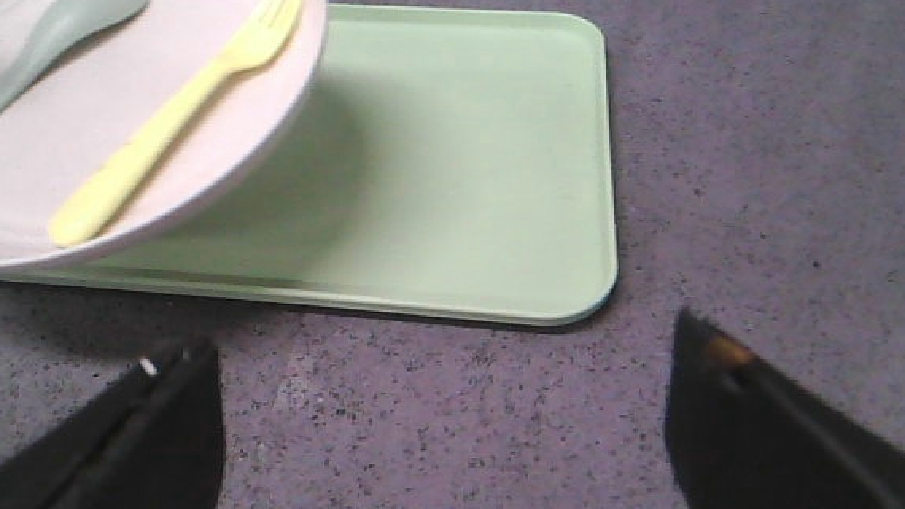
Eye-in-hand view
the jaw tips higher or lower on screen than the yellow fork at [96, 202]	Lower
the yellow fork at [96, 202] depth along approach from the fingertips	8.4 inches
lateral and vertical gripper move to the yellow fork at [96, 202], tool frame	Left by 5.7 inches; down by 2.3 inches
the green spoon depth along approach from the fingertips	12.6 inches
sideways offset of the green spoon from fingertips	Left by 7.0 inches
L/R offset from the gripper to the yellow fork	Left by 5.7 inches
